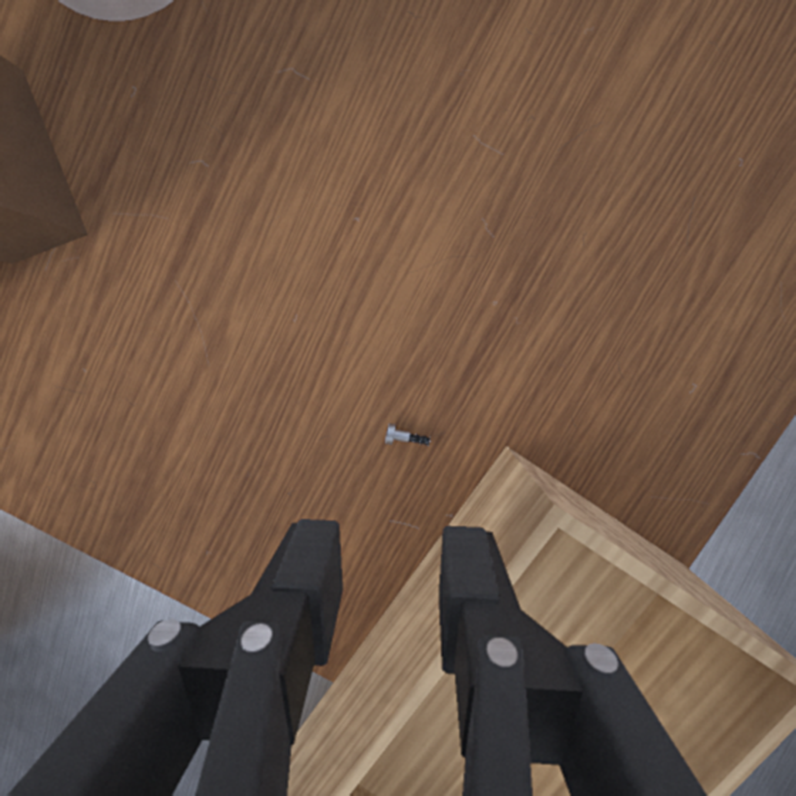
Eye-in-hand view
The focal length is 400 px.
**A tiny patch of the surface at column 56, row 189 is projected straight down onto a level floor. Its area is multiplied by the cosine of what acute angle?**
Approximately 90 degrees.

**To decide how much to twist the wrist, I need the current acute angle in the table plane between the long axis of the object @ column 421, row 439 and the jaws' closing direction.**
Approximately 8 degrees.

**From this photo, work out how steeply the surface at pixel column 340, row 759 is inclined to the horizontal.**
Approximately 90 degrees.

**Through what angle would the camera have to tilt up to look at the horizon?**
Approximately 82 degrees.

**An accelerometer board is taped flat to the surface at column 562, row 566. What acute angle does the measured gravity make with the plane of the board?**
Approximately 90 degrees.

